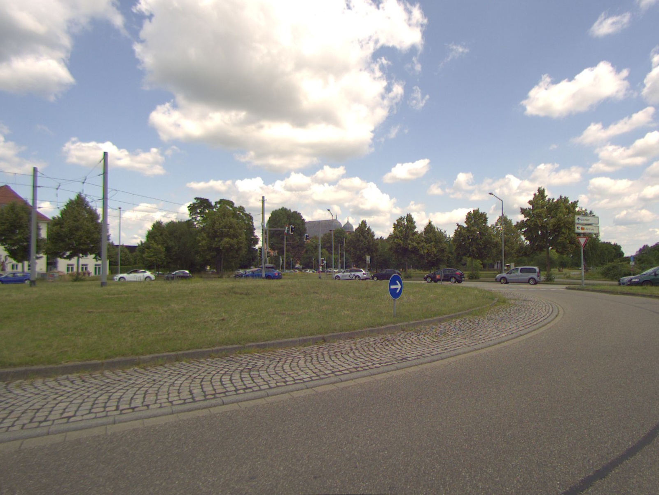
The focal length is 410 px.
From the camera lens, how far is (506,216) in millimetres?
58183

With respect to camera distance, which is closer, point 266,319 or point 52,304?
point 266,319

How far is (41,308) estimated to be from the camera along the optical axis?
10.3 meters

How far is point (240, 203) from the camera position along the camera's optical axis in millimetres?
76574

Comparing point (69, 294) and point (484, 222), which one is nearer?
point (69, 294)

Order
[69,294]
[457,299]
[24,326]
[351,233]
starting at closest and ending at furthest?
[24,326]
[457,299]
[69,294]
[351,233]

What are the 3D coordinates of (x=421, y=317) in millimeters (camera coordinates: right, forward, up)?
(2165, 9348, -1578)

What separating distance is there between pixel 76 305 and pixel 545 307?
43.4ft

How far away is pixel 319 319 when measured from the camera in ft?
28.1

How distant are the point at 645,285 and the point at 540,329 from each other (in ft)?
62.8

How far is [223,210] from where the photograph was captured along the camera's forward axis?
66.8 m

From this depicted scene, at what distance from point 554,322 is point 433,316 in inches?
115

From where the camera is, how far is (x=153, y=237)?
71108mm

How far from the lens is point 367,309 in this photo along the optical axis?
1010 cm

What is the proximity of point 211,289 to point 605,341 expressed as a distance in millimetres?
13380

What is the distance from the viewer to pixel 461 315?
10.1 meters

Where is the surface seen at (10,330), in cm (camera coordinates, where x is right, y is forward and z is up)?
(-567, 755, -142)

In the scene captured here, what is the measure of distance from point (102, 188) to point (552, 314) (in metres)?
27.3

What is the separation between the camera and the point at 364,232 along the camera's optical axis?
7111cm

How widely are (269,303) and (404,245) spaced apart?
164 feet

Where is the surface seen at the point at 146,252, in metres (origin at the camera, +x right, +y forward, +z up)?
(-27.89, 63.65, -0.78)

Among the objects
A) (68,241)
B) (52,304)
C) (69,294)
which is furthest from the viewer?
(68,241)

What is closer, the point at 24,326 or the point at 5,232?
the point at 24,326
